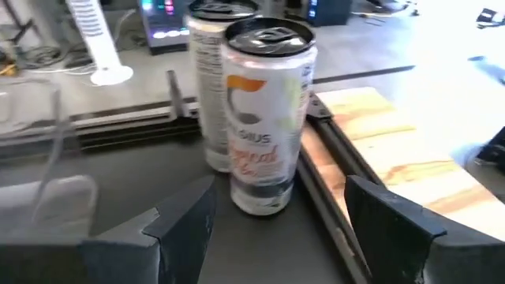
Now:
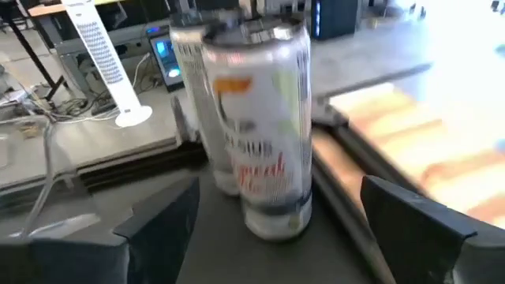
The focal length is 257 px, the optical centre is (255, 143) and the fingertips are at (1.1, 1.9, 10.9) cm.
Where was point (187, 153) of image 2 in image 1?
[178, 127]
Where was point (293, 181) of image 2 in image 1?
[281, 169]
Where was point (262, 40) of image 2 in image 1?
[277, 52]
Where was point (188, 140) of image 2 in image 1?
[182, 115]
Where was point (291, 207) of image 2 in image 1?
[275, 191]
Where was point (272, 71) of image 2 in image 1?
[281, 78]
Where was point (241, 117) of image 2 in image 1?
[249, 112]
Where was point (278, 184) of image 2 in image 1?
[269, 170]
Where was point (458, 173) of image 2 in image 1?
[418, 176]
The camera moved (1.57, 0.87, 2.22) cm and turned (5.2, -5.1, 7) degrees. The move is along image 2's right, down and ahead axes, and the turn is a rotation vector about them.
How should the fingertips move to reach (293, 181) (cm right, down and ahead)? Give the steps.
Same point in image 1: (281, 169)
Lens distortion: small
Corrected for the turn = (281, 169) rotated by (-5.2, 5.1, -7) degrees = (309, 188)
Shift in x = 309 - 293 = 16 px
Pixels from centre = 309 - 255 = 54 px
Depth = (focal length * move right - pixels from centre * move ahead) / shift = (257 * 1.57 - 54 * 2.22) / 16 = (403.49 - 119.88) / 16 = 283.61 / 16 = 17.7 cm
Right of the camera = (x - centre x) * depth / focal length = (293 - 255) * 17.7 / 257 = 2.6 cm
Down from the camera = (y - centre y) * depth / focal length = (181 - 143) * 17.7 / 257 = 2.6 cm
Offset = (right, down, depth) - fingertips = (2.6, 2.6, 17.7) - (1.1, 1.9, 10.9) = (1.5, 0.7, 6.8) cm
Between the fingers? no
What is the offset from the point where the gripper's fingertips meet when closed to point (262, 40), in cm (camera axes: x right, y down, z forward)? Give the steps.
Same point in image 1: (277, 52)
Lens distortion: small
Corrected for the turn = (277, 52) rotated by (-5.2, 5.1, -7) degrees = (290, 73)
Shift in y = 73 - 40 = 33 px
Pixels from centre = 73 - 143 = -70 px
Depth = (focal length * move down - pixels from centre * move ahead) / shift = (257 * 0.87 - (-70) * 2.22) / 33 = (223.59 - (-155.4)) / 33 = 378.99 / 33 = 11.5 cm
Right of the camera = (x - centre x) * depth / focal length = (262 - 255) * 11.5 / 257 = 0.3 cm
Down from the camera = (y - centre y) * depth / focal length = (40 - 143) * 11.5 / 257 = -4.6 cm
Offset = (right, down, depth) - fingertips = (0.3, -4.6, 11.5) - (1.1, 1.9, 10.9) = (-0.8, -6.5, 0.6) cm
Between the fingers? no
